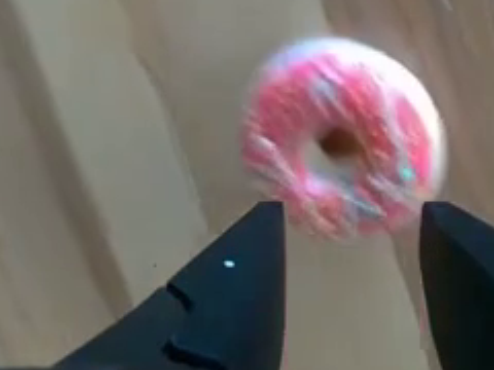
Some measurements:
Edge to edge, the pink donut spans 2.0 inches.
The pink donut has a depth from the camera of 6.1 inches.
